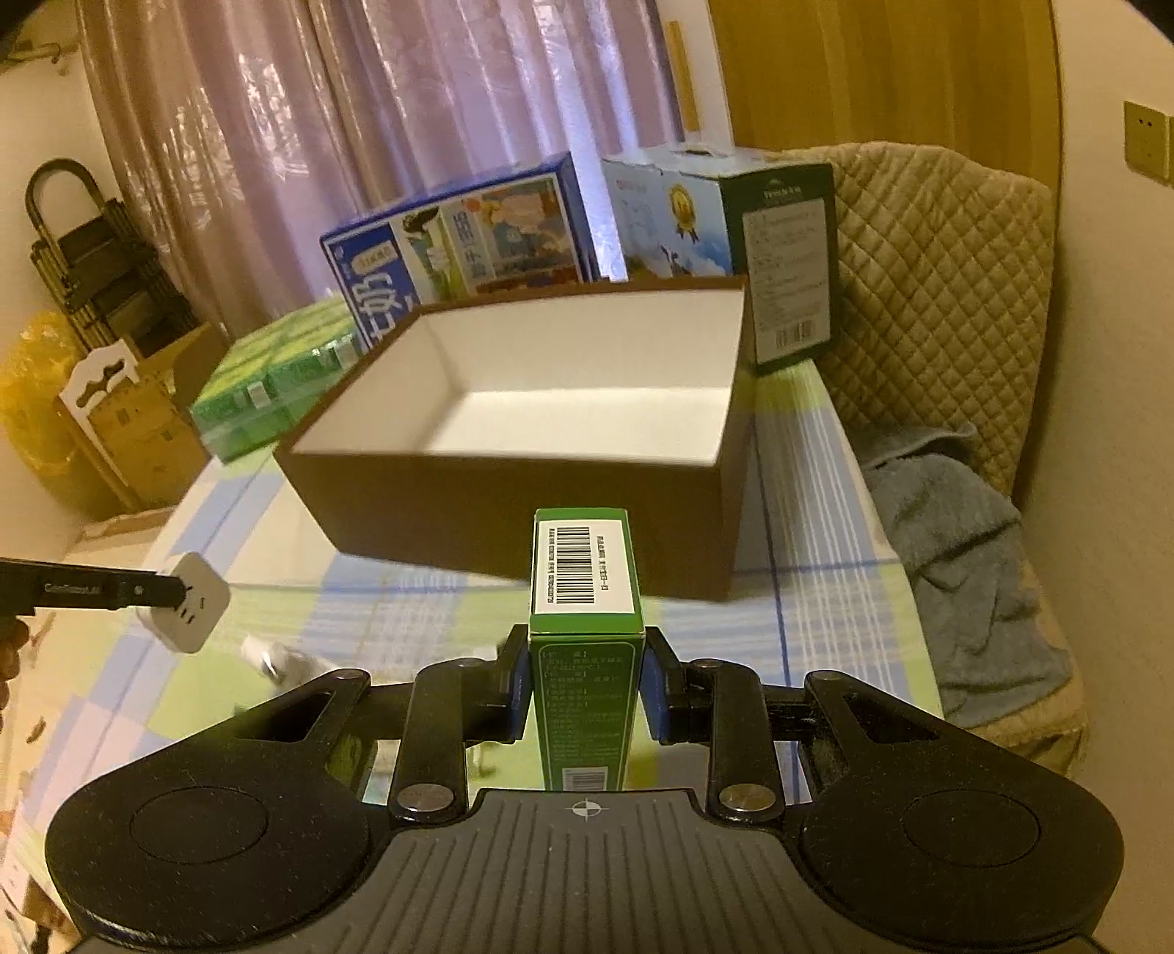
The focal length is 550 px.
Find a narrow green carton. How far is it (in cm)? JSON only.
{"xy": [585, 591], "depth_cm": 11.1}
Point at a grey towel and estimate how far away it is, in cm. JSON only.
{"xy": [952, 528], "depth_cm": 56.1}
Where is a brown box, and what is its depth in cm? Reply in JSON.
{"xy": [495, 409], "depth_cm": 57.7}
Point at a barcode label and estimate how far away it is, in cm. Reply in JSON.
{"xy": [588, 776], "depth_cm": 13.4}
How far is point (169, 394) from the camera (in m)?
1.013
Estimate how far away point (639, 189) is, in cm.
51.9
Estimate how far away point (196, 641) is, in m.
0.272
